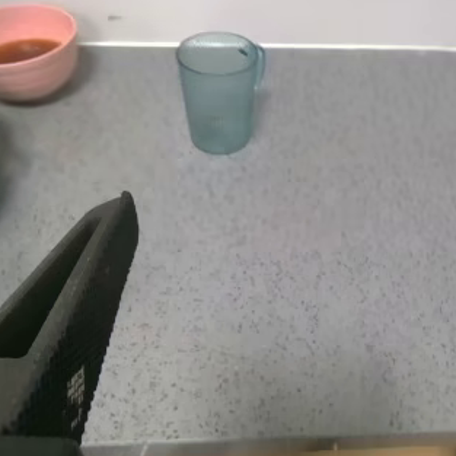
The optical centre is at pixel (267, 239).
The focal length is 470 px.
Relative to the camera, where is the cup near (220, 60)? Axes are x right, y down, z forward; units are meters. -0.052, -0.198, 0.522
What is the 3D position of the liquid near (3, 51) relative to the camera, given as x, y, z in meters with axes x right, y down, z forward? -0.340, -0.242, 0.604
